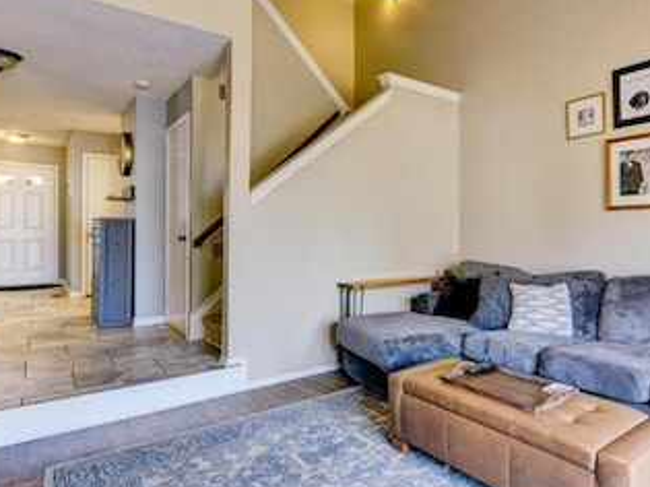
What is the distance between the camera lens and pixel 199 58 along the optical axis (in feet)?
13.3

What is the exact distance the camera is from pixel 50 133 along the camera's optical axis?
24.3 feet

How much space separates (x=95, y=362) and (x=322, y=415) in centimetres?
187

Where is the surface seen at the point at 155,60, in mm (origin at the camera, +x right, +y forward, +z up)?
(-1309, 4141, 1459)

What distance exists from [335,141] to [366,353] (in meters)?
1.70

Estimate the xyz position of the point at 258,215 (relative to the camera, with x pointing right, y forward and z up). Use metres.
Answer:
(-0.46, 3.80, 0.21)

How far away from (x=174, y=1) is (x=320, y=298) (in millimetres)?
2352

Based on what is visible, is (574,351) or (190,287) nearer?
(574,351)

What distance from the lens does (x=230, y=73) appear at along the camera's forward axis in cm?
368

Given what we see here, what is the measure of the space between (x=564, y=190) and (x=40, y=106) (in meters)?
5.39

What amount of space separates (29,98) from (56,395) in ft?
11.3

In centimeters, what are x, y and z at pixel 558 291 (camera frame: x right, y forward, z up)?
(164, 330, -34)

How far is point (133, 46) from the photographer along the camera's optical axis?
3.84 metres

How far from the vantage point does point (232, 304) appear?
12.2ft

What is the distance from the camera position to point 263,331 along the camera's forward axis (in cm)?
383

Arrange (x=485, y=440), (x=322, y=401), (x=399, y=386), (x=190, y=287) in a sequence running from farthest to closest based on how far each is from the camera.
(x=190, y=287), (x=322, y=401), (x=399, y=386), (x=485, y=440)

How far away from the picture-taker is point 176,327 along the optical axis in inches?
205

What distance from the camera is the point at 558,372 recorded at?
2.73 meters

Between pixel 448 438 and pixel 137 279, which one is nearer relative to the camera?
pixel 448 438

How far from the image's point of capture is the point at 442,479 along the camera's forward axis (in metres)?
2.34

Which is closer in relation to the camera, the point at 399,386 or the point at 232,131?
the point at 399,386

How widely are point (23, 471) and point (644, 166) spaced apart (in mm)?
3969

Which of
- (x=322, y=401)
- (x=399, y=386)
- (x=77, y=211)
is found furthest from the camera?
(x=77, y=211)
